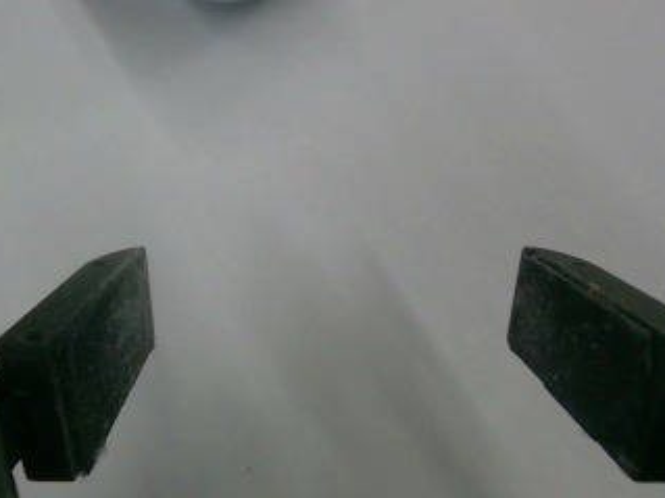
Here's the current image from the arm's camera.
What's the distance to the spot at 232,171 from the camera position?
~5.8 inches.
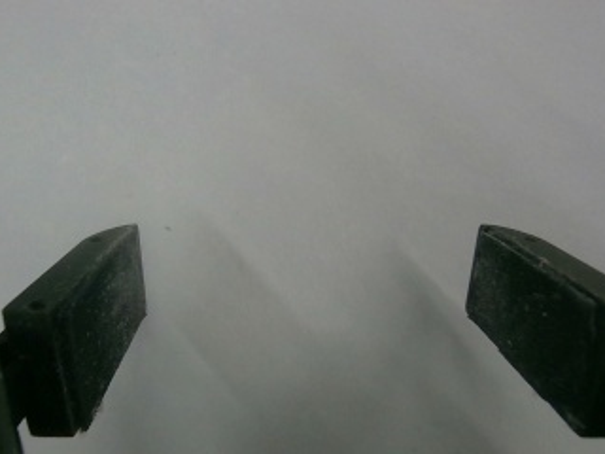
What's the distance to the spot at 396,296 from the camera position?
~4.5 inches.
